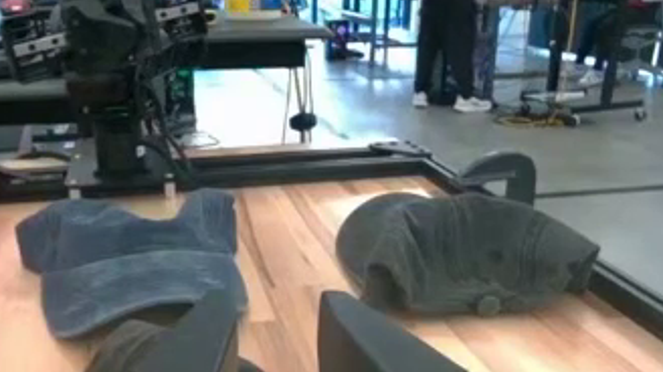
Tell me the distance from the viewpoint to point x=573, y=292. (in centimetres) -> 54.7 centimetres
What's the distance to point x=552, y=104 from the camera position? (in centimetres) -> 480.7 centimetres
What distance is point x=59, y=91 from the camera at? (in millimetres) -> 946 millimetres
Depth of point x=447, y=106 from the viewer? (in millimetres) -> 4950 millimetres
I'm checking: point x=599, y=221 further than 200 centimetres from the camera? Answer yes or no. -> yes
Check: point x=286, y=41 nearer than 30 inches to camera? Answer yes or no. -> no
